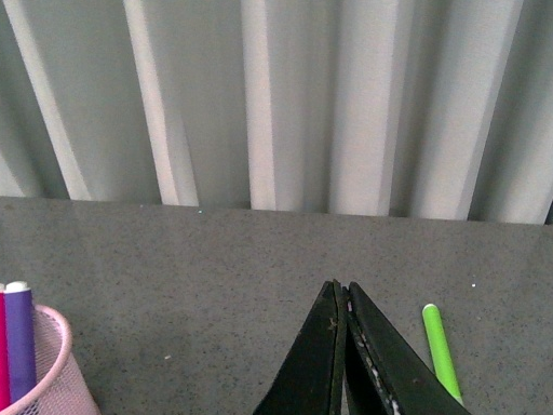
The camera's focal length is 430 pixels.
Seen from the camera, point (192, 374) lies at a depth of 14.5 in.
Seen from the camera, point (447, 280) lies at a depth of 18.0 in.
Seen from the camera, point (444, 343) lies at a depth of 14.7 in.
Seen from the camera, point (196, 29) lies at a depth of 18.9 in.
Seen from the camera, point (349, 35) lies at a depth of 18.0 in.
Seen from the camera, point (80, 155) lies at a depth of 22.1 in.
